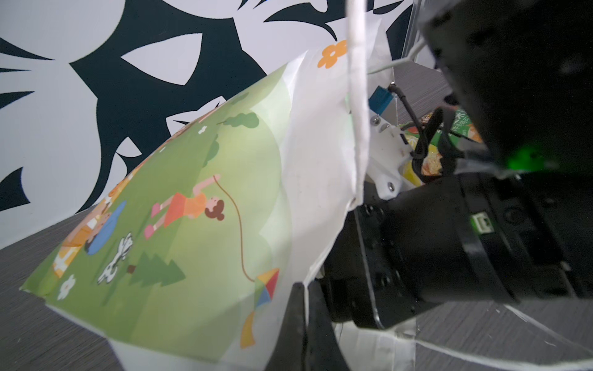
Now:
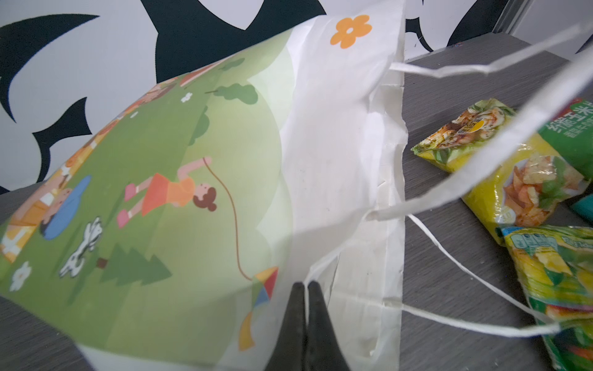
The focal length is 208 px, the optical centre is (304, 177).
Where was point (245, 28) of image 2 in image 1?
[184, 83]
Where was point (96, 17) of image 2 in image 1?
[29, 92]
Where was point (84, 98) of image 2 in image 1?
[18, 169]
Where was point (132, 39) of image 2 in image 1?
[69, 107]
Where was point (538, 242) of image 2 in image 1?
hidden
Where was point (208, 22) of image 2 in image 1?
[147, 83]
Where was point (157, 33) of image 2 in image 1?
[96, 99]
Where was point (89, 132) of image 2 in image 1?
[25, 201]
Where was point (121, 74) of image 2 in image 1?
[59, 140]
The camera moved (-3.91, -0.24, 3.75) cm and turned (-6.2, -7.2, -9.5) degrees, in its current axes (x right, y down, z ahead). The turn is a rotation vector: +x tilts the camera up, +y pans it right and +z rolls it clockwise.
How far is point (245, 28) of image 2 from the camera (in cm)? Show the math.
In image 1: (184, 83)
Lens distortion: small, but non-square pixels can throw off triangulation
Depth by eye ≈ 31.5 cm
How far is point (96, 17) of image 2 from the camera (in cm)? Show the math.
In image 1: (29, 92)
Lens distortion: small, but non-square pixels can throw off triangulation
Depth by eye ≈ 25.1 cm
